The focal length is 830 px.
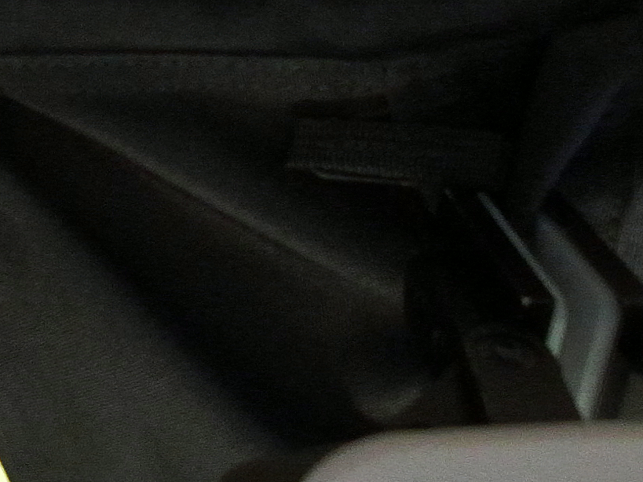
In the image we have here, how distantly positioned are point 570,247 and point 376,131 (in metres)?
0.06

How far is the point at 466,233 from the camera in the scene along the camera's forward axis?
14.7 centimetres

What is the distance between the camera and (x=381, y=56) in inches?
7.38

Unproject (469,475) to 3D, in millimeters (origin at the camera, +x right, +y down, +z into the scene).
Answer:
(13, 22, 81)

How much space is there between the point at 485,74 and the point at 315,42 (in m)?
0.04

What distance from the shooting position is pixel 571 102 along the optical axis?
0.18 metres

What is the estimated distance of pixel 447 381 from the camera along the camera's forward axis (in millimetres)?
122

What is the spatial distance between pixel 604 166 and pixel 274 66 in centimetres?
7.7

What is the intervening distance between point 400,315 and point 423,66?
62mm

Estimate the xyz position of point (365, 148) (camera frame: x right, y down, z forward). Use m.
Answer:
(0.009, -0.021, 0.187)

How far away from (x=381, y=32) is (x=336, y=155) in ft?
0.10

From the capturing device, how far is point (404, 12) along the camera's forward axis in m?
0.18

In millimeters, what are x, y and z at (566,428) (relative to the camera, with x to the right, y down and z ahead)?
(24, 18, 89)

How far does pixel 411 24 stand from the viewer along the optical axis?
185 millimetres

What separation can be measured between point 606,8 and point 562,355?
0.284 feet

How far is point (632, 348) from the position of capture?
0.13 m

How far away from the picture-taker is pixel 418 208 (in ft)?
0.65

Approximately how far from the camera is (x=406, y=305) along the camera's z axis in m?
0.16

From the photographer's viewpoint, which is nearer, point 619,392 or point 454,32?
point 619,392
